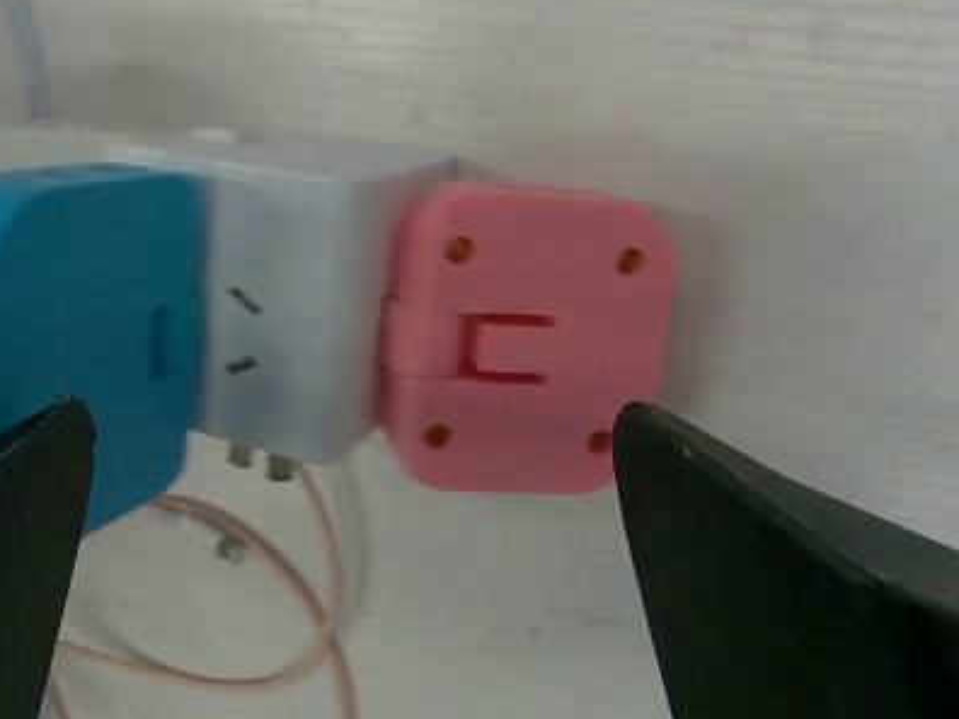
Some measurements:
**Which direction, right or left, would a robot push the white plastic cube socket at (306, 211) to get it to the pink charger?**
Right.

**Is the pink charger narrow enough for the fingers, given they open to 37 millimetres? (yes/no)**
No.

